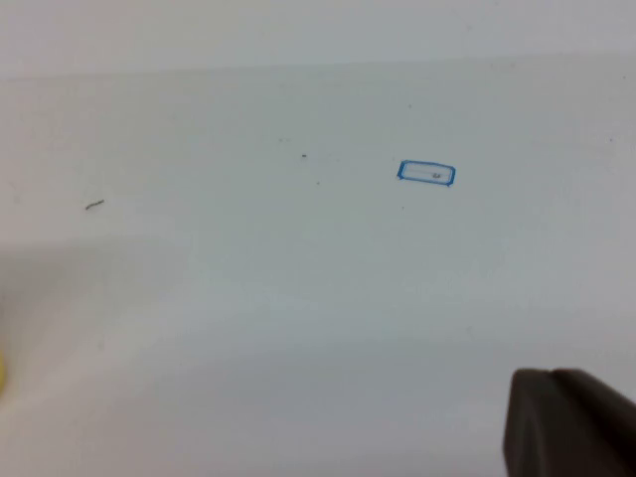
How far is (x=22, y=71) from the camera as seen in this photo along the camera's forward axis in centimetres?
52.8

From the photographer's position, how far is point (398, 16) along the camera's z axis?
0.536 metres

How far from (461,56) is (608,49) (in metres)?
0.142

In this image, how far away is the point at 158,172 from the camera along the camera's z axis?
1.396 feet

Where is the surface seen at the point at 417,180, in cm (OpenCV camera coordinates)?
(7.6, -4.6, 42.4)

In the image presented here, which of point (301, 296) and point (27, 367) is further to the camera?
point (301, 296)

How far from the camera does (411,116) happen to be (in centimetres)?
48.6

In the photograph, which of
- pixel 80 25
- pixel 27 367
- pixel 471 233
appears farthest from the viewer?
pixel 80 25

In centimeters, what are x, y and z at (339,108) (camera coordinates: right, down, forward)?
(2.4, -11.2, 49.3)

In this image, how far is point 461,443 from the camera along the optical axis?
0.913 feet

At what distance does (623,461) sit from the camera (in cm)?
8.2

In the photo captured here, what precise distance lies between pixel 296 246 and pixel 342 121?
0.494ft

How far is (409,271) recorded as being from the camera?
35.8 centimetres

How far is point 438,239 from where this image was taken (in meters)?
0.379

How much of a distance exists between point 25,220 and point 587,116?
427 millimetres

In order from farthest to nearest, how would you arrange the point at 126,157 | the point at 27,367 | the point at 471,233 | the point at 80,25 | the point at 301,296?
the point at 80,25, the point at 126,157, the point at 471,233, the point at 301,296, the point at 27,367

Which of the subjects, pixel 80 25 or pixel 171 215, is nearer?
pixel 171 215

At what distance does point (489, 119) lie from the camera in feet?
1.589

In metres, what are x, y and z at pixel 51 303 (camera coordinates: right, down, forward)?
(-0.143, 0.032, 0.334)

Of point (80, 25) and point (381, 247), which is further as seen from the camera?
point (80, 25)

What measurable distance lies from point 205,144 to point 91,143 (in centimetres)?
8.3

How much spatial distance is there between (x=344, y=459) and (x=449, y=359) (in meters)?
0.080

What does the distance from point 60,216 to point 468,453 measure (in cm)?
28.3
